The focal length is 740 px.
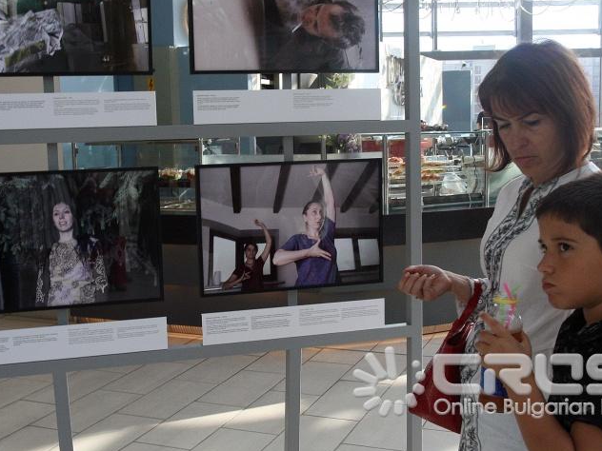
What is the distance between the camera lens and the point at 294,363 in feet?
7.04

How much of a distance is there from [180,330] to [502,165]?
14.1 feet

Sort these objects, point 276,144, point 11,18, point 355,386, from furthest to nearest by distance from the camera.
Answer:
point 276,144 → point 355,386 → point 11,18

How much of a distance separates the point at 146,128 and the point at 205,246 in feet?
1.20

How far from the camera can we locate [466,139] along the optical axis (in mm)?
5413

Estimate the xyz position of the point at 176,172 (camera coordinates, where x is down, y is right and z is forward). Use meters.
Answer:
(-0.38, -0.89, 5.37)

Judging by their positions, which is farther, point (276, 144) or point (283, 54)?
point (276, 144)

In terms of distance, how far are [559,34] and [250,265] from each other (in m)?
13.2

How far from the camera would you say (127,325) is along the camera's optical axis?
78.6 inches

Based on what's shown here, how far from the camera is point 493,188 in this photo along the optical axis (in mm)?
5704

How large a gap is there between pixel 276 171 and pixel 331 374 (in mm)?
2791

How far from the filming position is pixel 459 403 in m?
1.66

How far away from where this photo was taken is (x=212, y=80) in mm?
8211

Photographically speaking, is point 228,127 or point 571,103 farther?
point 228,127

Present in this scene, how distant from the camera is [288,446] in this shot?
2.20 meters

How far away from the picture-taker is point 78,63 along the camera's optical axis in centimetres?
196

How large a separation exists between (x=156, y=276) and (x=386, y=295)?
3512 millimetres

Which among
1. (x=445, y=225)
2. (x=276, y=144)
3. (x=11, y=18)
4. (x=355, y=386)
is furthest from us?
(x=276, y=144)

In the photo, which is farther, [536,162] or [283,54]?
[283,54]

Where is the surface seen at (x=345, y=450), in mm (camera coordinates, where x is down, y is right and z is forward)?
(1070, 211, 3506)

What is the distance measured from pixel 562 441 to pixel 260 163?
119 centimetres

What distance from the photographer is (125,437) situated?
380 centimetres

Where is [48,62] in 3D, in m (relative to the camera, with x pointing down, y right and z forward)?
(-0.42, -0.65, 1.95)
